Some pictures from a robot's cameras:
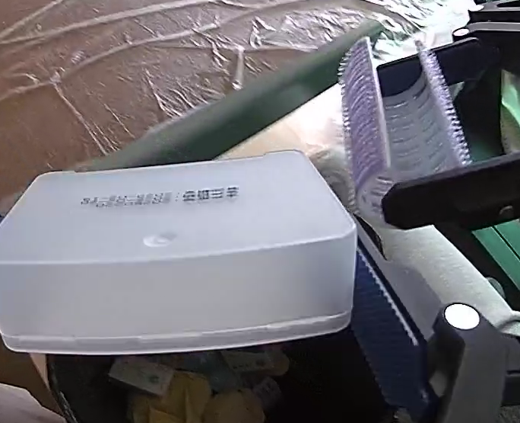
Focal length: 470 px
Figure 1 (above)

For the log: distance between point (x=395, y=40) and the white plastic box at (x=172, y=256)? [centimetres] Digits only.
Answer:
26.6
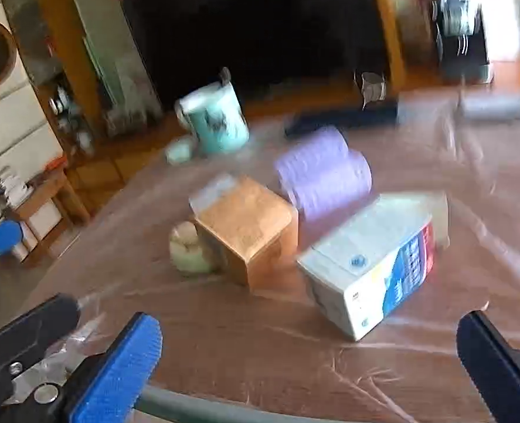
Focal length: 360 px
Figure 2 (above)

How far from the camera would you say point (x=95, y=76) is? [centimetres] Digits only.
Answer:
230.5
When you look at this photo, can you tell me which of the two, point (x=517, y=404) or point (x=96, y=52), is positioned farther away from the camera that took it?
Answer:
point (x=96, y=52)
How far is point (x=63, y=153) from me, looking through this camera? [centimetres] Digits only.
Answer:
259.8
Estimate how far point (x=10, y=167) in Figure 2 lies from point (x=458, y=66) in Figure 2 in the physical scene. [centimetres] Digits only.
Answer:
268.4
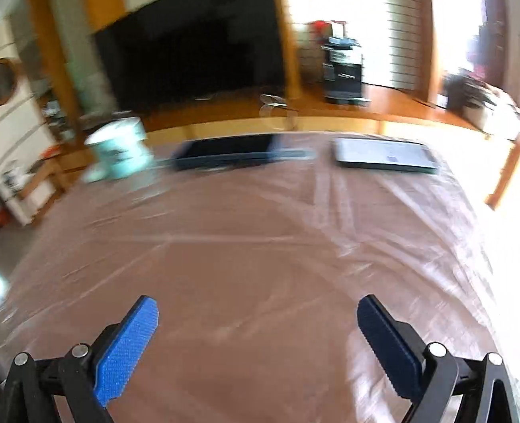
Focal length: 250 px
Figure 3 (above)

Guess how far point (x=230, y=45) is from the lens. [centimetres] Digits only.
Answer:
109.8
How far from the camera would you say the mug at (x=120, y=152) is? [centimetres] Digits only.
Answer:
33.7
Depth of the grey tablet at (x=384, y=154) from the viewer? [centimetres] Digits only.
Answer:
29.4
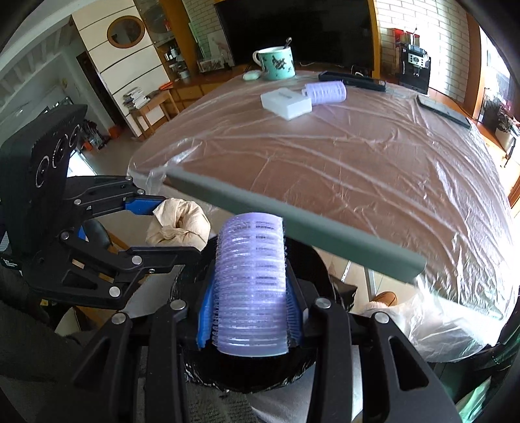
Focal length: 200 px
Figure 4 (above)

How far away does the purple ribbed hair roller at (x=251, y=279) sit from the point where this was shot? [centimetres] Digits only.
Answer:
8.4
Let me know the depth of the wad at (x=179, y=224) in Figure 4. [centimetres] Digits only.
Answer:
15.4
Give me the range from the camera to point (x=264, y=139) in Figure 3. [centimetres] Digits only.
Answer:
34.5
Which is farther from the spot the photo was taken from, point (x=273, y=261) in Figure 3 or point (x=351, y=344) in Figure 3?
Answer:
point (x=273, y=261) in Figure 3
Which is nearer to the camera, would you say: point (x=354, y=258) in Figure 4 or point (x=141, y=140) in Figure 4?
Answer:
point (x=354, y=258) in Figure 4
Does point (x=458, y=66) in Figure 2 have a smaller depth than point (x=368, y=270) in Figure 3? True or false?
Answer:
false
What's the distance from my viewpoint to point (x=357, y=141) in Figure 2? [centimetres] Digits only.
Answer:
40.0
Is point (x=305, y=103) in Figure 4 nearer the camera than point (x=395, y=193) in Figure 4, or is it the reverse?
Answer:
point (x=395, y=193) in Figure 4
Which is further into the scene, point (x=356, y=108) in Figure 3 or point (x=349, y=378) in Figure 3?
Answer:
point (x=356, y=108) in Figure 3
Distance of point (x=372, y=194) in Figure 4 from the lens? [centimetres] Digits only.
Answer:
16.7
